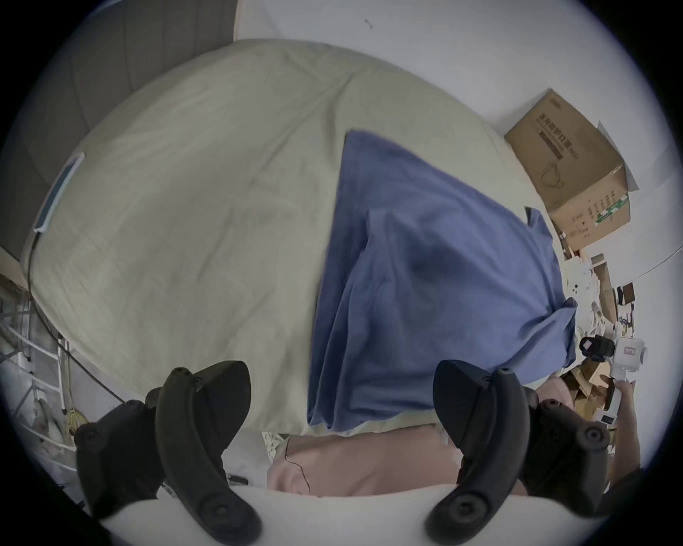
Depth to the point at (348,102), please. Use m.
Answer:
0.268 m.
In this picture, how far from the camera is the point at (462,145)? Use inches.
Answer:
13.9 in.
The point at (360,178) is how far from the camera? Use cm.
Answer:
21.9 cm.
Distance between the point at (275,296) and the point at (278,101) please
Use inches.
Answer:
11.4 in.
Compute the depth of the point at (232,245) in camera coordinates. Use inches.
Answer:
6.4 in.
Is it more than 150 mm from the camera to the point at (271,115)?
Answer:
Yes.
